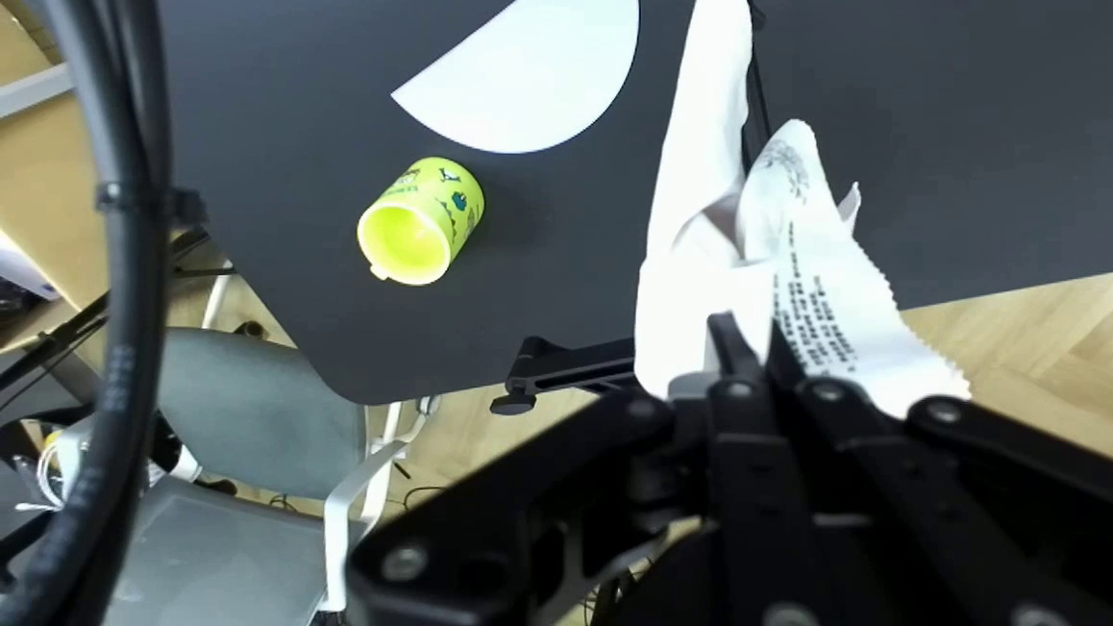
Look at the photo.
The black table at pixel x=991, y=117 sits 570 millimeters from the camera.
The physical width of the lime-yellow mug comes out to 86 millimeters.
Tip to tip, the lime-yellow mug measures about 130 millimeters.
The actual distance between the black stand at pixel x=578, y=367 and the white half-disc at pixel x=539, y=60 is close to 268 millimeters.
